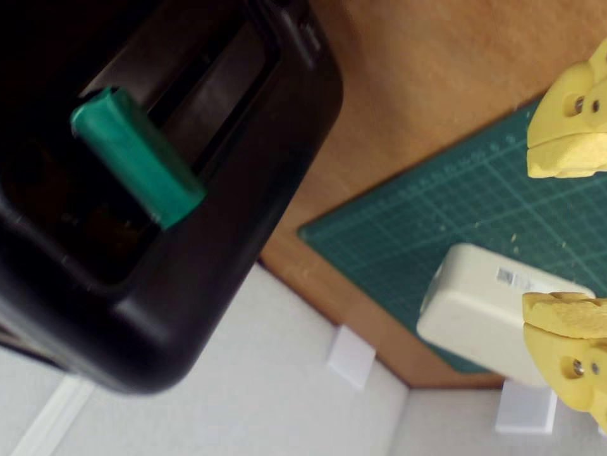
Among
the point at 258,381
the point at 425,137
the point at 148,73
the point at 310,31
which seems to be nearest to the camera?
the point at 148,73

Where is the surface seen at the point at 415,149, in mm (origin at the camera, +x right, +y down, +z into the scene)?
(103, -72, 442)

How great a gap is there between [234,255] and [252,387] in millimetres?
457

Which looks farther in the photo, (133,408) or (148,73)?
(133,408)

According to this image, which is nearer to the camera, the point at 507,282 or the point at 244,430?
the point at 507,282

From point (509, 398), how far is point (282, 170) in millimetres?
523

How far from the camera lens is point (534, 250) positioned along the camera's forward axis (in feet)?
1.542

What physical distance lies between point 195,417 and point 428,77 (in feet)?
1.660

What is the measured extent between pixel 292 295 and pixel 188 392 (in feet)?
0.736

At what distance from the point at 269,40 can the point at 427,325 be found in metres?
0.359

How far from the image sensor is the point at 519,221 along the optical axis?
451mm

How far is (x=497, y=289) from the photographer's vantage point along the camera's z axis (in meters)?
0.474

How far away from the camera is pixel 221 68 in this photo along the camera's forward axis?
0.283 m

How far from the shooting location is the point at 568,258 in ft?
1.505

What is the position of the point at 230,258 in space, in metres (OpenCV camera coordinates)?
(-0.043, 0.018, 0.276)

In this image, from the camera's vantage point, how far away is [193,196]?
0.223 m

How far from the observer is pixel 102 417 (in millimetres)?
565

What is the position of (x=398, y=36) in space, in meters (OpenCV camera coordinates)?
(0.070, -0.143, 0.363)

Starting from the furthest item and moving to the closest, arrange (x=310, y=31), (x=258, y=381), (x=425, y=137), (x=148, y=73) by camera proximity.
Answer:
(x=258, y=381), (x=425, y=137), (x=310, y=31), (x=148, y=73)

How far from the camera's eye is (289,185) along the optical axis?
0.326 meters

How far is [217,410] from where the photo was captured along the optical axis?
0.641 metres

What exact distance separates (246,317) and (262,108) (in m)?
0.461

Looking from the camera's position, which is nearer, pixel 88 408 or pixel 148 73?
pixel 148 73
